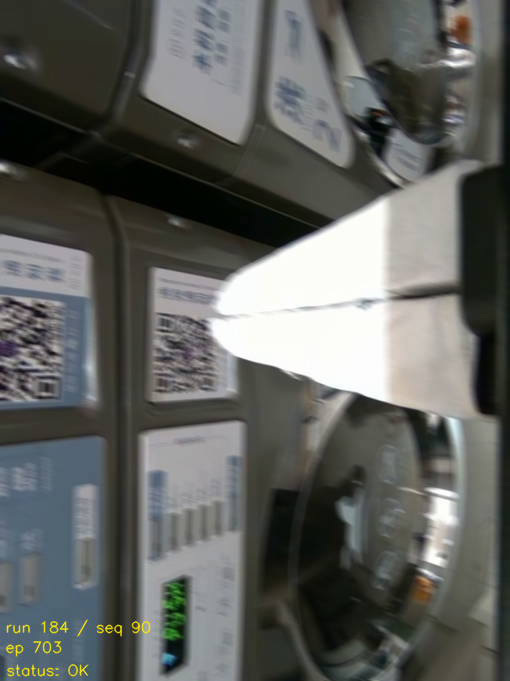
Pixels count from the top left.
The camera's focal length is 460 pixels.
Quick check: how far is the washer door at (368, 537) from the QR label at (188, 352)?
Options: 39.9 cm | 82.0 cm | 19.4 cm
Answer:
39.9 cm
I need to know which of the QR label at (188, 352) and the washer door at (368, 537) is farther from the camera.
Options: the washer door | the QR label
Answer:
the washer door
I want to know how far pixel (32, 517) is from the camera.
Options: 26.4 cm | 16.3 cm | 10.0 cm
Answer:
26.4 cm
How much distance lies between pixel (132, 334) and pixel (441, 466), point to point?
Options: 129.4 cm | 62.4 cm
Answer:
62.4 cm
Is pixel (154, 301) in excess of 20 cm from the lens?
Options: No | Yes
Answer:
Yes
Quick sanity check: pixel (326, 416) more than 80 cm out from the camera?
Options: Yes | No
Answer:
No
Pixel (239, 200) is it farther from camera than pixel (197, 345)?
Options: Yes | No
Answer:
Yes
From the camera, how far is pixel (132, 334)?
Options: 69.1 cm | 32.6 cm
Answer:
32.6 cm
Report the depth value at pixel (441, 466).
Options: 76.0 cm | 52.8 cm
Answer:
76.0 cm
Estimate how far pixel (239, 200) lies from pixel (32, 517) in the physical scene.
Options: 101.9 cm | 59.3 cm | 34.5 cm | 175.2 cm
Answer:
34.5 cm
